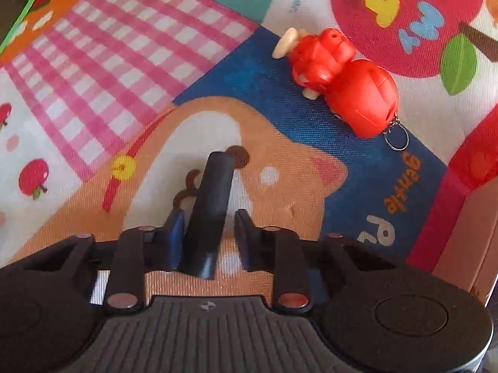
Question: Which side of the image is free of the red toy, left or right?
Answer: left

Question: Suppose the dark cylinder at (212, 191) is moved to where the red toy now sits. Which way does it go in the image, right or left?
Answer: right

